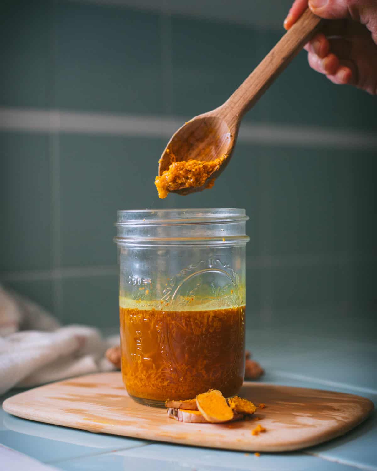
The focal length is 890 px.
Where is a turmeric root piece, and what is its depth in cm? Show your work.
Pixel: (194, 416)
Endpoints: (167, 414), (243, 418)
Apparent size = √((243 − 167)² + (418 − 414)²) = 76 px
Actual size ≈ 4.5 cm
Distance from the camera = focal length × actual size / apparent size = 890 × 4.5 / 76 = 52.7 cm
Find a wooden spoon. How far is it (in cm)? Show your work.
Pixel: (230, 114)
Endpoints: (174, 192), (316, 17)
Apparent size = √((316 − 174)² + (192 − 17)²) = 225 px
Actual size ≈ 15.0 cm
Distance from the camera = focal length × actual size / apparent size = 890 × 15.0 / 225 = 59.3 cm
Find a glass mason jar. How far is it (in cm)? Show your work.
Pixel: (182, 301)
Endpoints: (179, 399), (183, 209)
Apparent size = √((183 − 179)² + (399 − 209)²) = 190 px
Actual size ≈ 12.1 cm
Distance from the camera = focal length × actual size / apparent size = 890 × 12.1 / 190 = 56.7 cm
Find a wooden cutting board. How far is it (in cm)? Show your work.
Pixel: (152, 423)
Endpoints: (2, 406), (362, 420)
Apparent size = √((362 − 2)² + (420 − 406)²) = 360 px
Actual size ≈ 22.2 cm
Distance from the camera = focal length × actual size / apparent size = 890 × 22.2 / 360 = 54.9 cm
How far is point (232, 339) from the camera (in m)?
0.566
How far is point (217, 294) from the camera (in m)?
0.567
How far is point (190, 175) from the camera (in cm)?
56.8
